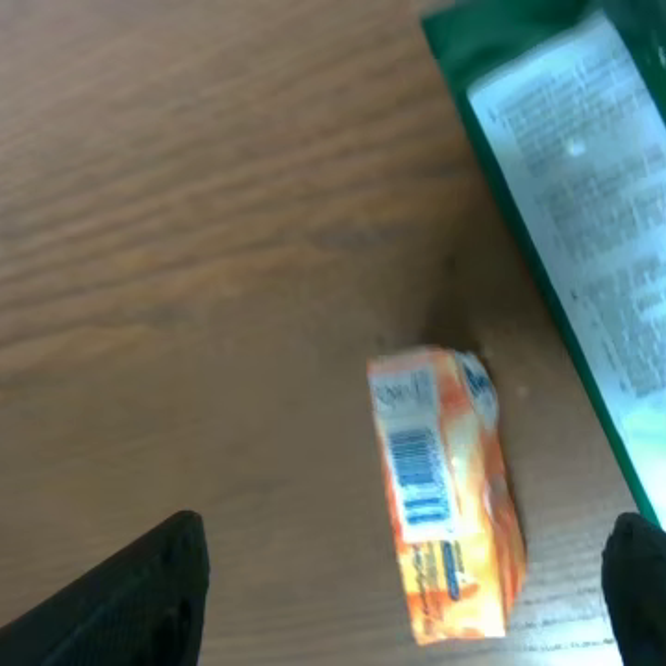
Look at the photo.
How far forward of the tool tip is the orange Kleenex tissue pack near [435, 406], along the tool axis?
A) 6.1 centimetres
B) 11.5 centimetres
A) 6.1 centimetres

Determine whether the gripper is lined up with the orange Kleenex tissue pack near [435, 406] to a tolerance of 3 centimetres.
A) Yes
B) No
A) Yes

